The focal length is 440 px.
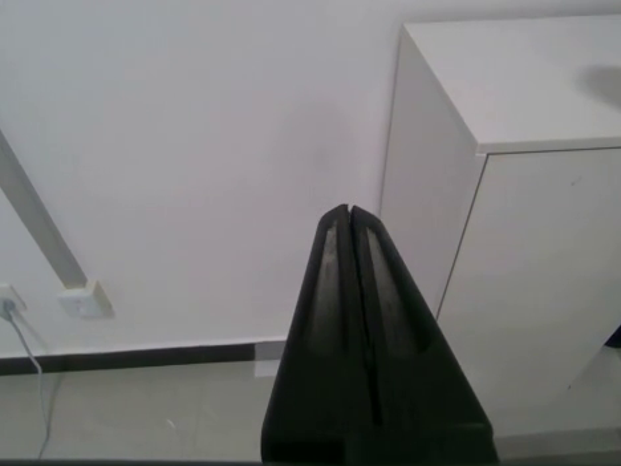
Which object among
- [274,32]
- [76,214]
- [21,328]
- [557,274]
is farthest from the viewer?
[21,328]

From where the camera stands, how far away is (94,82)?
552mm

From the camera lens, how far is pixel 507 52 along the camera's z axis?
425 mm

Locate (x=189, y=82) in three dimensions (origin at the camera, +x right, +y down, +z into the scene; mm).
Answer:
(-156, -192, 560)

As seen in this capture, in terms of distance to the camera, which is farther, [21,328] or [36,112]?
[21,328]

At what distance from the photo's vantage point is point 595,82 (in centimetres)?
37.8

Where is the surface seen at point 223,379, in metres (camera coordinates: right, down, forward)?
(-0.198, 0.332, 0.987)

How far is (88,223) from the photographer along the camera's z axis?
2.329 ft

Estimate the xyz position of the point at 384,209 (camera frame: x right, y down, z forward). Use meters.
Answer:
(0.114, -0.037, 0.677)

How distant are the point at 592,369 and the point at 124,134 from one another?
93.6 cm

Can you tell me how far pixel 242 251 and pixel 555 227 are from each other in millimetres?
524

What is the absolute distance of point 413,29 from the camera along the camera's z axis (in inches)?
19.53

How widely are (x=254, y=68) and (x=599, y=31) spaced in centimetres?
39.5

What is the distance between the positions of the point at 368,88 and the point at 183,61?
23.7cm

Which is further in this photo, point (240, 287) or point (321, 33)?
point (240, 287)

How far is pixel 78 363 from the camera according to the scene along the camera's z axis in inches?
38.84

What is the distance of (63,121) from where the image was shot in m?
0.58

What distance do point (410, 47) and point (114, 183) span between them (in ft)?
1.52

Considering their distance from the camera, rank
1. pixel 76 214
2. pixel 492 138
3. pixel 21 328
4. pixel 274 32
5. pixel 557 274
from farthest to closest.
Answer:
1. pixel 21 328
2. pixel 76 214
3. pixel 274 32
4. pixel 557 274
5. pixel 492 138

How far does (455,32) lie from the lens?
1.558 ft

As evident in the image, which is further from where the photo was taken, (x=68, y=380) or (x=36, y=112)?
(x=68, y=380)

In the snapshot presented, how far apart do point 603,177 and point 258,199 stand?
18.68 inches

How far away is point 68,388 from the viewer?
981 mm
